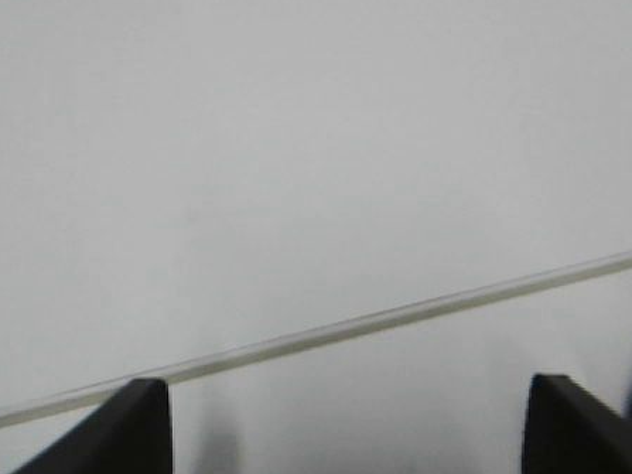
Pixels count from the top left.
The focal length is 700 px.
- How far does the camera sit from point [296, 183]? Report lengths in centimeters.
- The depth is 20 cm.
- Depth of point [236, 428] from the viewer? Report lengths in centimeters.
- Depth: 16 cm.
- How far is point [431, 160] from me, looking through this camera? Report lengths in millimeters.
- I'd estimate 203 mm.
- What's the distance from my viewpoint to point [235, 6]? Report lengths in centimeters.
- Close to 26 cm.
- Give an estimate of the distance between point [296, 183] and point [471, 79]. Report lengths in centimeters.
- The distance is about 7 cm.
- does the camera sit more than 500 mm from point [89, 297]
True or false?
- false
